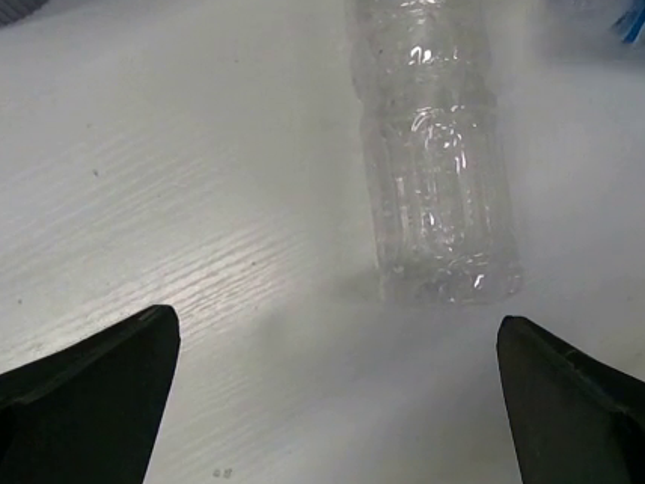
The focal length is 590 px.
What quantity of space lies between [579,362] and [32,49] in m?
0.293

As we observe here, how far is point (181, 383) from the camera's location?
0.283 metres

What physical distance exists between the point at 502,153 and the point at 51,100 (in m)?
0.222

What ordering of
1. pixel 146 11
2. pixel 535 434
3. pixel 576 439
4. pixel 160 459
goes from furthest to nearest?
pixel 146 11 → pixel 160 459 → pixel 535 434 → pixel 576 439

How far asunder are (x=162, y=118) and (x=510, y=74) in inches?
6.89

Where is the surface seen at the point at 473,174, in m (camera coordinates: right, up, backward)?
(0.076, 0.034, -0.293)

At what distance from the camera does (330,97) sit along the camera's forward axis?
0.971 feet

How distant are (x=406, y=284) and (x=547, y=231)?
76 mm

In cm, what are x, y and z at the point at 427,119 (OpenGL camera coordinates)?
(5.3, 6.1, -29.6)

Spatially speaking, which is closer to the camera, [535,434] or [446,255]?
[535,434]

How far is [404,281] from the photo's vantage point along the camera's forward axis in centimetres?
28.7

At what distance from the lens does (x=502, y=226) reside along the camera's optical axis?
0.952 feet

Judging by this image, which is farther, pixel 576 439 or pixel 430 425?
pixel 430 425

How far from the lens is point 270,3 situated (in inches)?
11.83

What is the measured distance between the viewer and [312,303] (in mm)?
286

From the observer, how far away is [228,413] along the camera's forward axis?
281 mm

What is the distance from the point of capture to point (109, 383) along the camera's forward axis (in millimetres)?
114

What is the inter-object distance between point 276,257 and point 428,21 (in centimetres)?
14.2

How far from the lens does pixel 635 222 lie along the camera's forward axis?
0.291 m

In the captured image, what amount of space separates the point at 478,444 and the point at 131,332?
0.683 ft

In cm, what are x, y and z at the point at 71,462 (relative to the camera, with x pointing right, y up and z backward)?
(-4.2, -3.7, -10.0)

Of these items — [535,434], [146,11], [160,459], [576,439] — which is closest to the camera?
[576,439]
